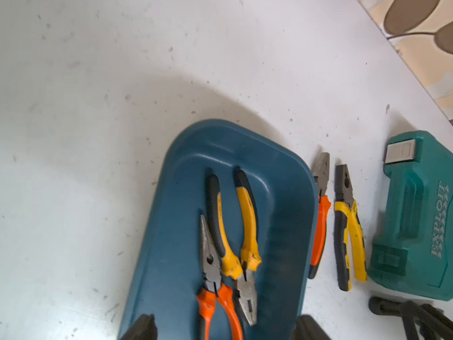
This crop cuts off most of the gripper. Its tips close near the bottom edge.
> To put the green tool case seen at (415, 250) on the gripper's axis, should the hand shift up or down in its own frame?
down
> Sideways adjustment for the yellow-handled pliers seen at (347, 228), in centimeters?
18.0 centimeters to the right
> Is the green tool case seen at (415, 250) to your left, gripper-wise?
no
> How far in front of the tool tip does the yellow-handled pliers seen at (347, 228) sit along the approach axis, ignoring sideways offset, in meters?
0.219 meters
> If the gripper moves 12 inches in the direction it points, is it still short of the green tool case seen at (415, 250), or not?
no
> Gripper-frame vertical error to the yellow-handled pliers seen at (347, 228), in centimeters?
10.4 centimeters down
